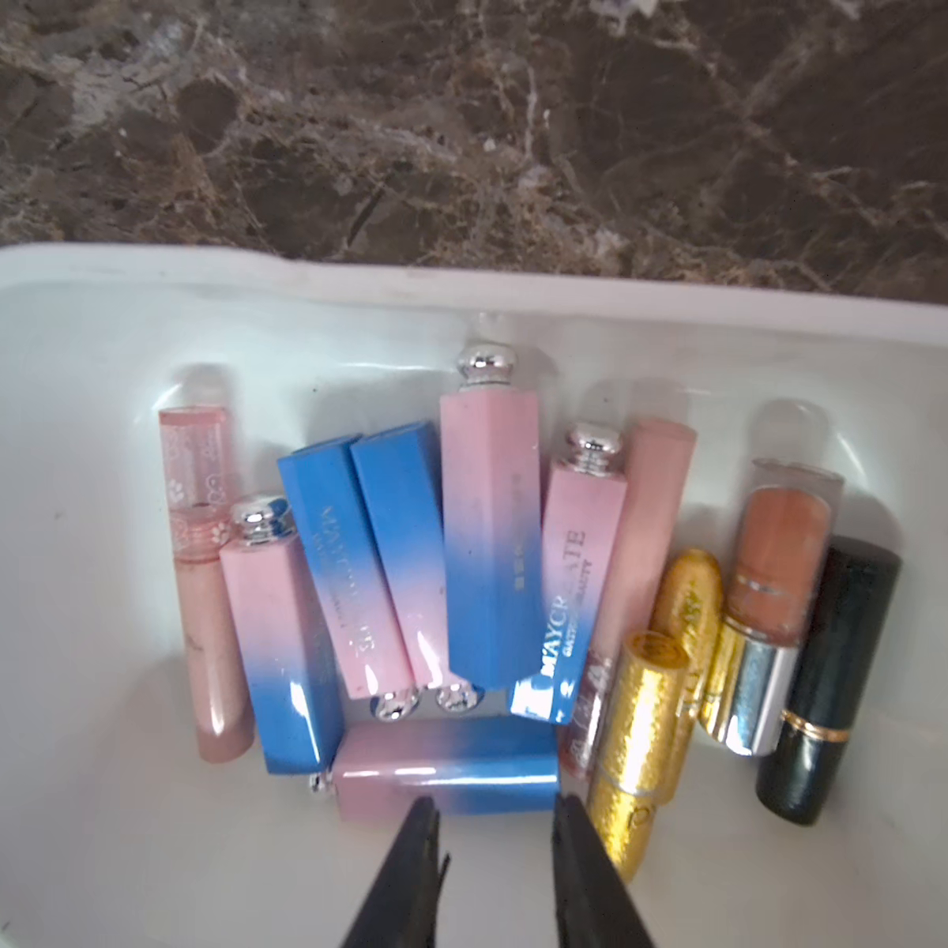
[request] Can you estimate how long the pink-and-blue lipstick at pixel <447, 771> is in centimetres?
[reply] around 6.9 centimeters
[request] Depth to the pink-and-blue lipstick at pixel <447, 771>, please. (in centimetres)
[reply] around 15.8 centimeters
